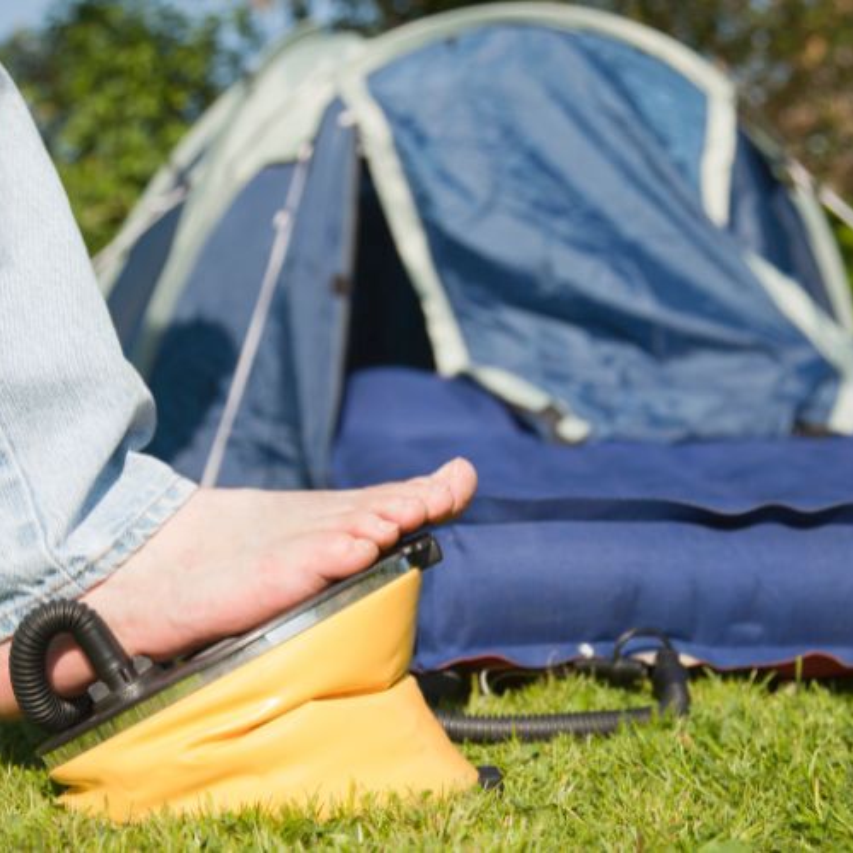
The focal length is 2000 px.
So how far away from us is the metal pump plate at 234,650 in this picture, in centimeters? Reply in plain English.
Roughly 89.3 cm from the viewpoint.

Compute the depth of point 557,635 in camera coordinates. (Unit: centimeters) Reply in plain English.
I'd estimate 112.9 cm.

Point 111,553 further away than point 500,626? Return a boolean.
False

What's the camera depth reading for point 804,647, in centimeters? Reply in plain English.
114.9 cm or so.

